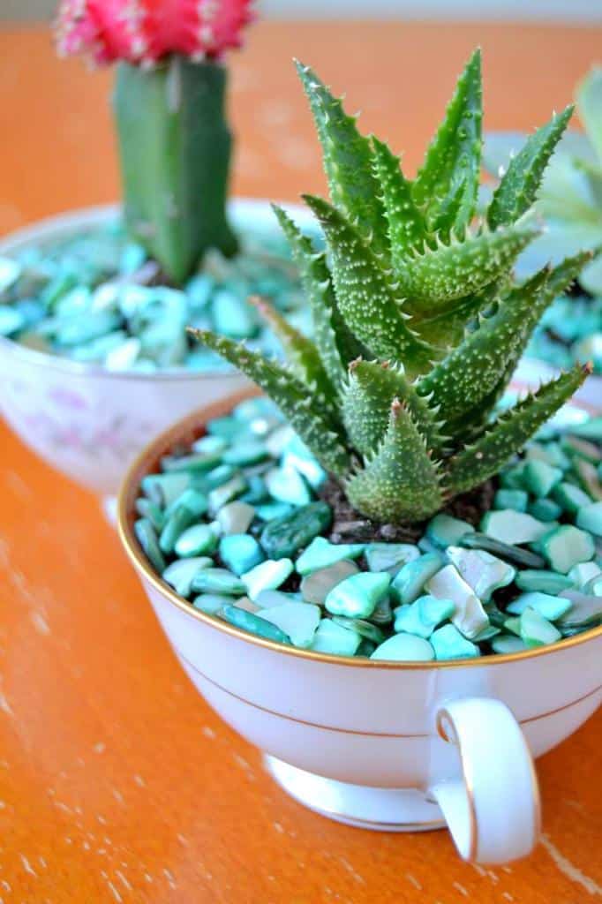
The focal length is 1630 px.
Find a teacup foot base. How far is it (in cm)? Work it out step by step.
Location: (358, 800)
Endpoints: (267, 771), (445, 824)
Apparent span = √((445 − 267)² + (824 − 771)²) = 186 px
True span ≈ 3.3 cm
Distance from the camera = focal length × true span ÷ apparent span = 1630 × 3.3 ÷ 186 = 28.9 cm
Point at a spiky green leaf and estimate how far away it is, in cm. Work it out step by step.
Location: (346, 161)
Endpoints: (297, 62), (382, 252)
Apparent span = √((382 − 297)² + (252 − 62)²) = 208 px
True span ≈ 3.6 cm
Distance from the camera = focal length × true span ÷ apparent span = 1630 × 3.6 ÷ 208 = 28.2 cm
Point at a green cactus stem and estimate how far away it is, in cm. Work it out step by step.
Location: (176, 159)
Endpoints: (166, 62), (184, 278)
Apparent span = √((184 − 166)² + (278 − 62)²) = 217 px
True span ≈ 5.6 cm
Distance from the camera = focal length × true span ÷ apparent span = 1630 × 5.6 ÷ 217 = 42.1 cm
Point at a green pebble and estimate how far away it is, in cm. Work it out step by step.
Location: (461, 599)
Endpoints: (439, 571), (480, 631)
Apparent span = √((480 − 439)² + (631 − 571)²) = 73 px
True span ≈ 1.2 cm
Distance from the camera = focal length × true span ÷ apparent span = 1630 × 1.2 ÷ 73 = 26.8 cm
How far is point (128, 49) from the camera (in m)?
0.407
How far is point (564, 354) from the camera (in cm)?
40.0
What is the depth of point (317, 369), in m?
0.310
